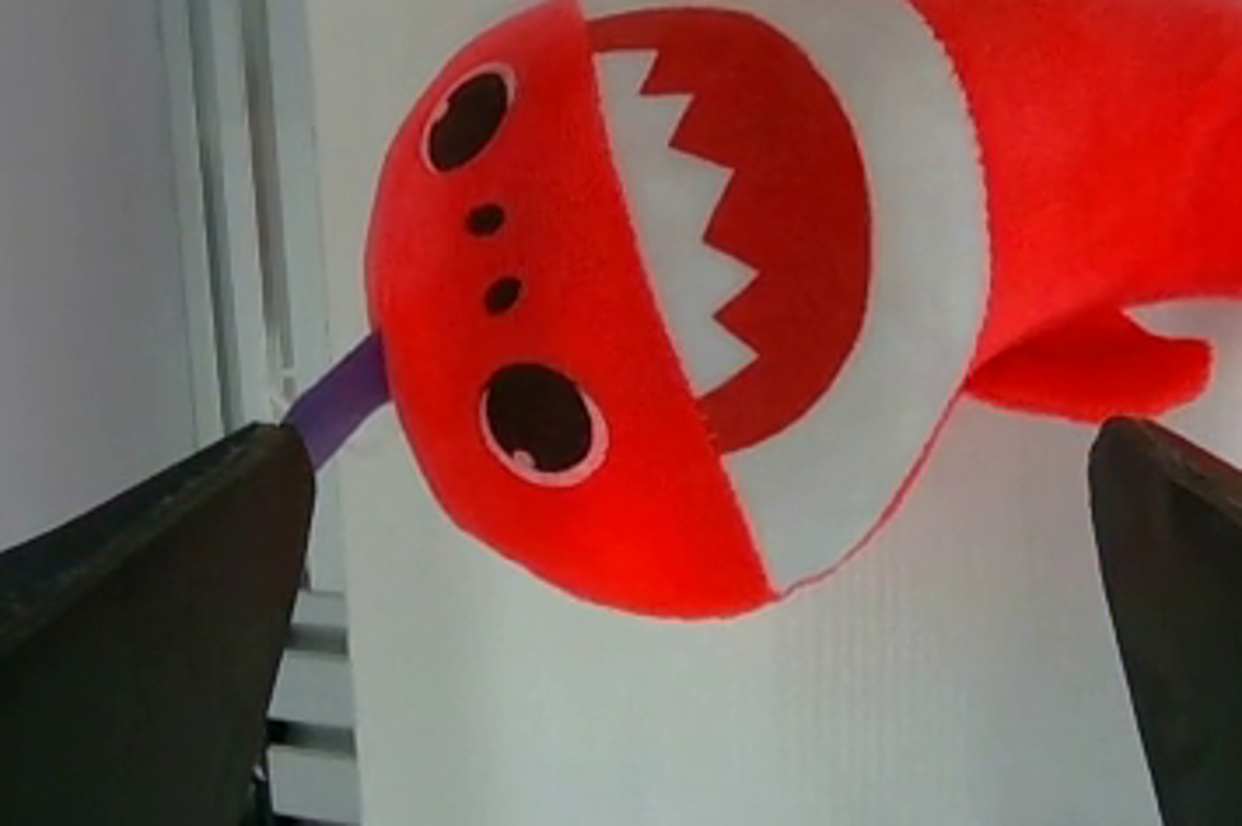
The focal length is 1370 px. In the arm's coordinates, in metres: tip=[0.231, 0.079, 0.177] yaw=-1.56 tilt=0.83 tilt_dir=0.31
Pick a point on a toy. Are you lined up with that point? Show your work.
Toy: pixel (704, 246)
Going straight down, the gripper lands at: (848, 358)
Offset right in the picture ≈ -0.021 m
Offset up in the picture ≈ 0.019 m
Picture right, in the arm's axes = (cos(yaw), sin(yaw)) = (cos(-1.56), sin(-1.56)) = (0.011, -1.000)
Picture up, in the arm's axes = (-sin(yaw), cos(yaw)) = (1.000, 0.011)
Move = offset right × picture right + offset up × picture up = -0.021 × (0.011, -1.000) + 0.019 × (1.000, 0.011) = (0.019, 0.021) m
Goal = tip + move = (0.231, 0.079) + (0.019, 0.021) = (0.250, 0.100) m
Length of the move = √(0.019² + 0.021²) = 0.028 m
Lined up (within 0.02 m)? 0.028 ≥ 0.02, so no
